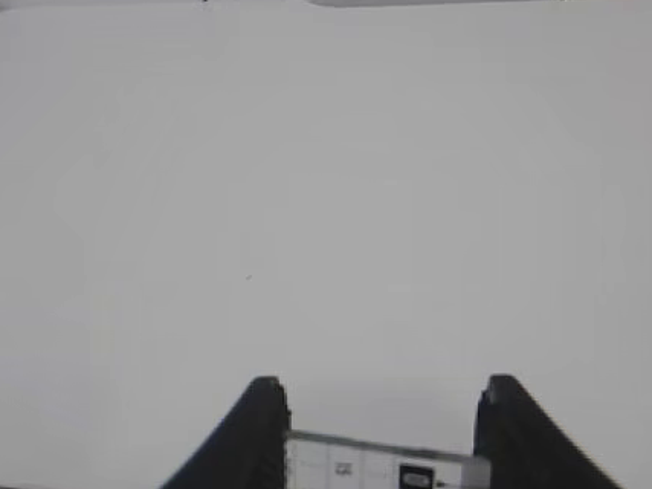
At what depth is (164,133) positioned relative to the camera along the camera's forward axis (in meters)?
0.68

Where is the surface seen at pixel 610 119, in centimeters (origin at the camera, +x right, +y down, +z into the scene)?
(22.0, -9.7, 56.6)

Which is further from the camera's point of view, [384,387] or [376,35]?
[376,35]

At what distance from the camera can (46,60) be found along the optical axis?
848mm

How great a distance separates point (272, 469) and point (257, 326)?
1.254 feet

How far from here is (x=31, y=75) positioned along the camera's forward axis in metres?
0.82

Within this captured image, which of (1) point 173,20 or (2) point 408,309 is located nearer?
(2) point 408,309

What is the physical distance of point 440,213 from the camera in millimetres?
525

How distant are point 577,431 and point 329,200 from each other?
259 millimetres

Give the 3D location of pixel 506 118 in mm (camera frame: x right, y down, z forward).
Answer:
(146, -102, 596)

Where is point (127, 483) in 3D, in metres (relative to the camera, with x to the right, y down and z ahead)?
(-0.105, 0.127, 0.411)

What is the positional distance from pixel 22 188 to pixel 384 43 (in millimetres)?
353

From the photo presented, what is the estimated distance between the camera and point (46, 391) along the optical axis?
475mm

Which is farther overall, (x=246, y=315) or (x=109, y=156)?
(x=109, y=156)

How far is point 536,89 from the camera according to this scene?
0.62 metres

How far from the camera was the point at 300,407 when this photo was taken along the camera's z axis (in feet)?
1.39

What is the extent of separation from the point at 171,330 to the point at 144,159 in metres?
0.22

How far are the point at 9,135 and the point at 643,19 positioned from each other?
599 millimetres

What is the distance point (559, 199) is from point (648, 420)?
185 mm

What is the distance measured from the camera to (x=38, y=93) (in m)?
0.79

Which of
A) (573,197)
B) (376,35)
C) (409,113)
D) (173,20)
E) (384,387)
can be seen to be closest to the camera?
(384,387)

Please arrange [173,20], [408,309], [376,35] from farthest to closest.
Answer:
[173,20]
[376,35]
[408,309]

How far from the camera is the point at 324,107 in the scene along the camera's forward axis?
66.4 centimetres
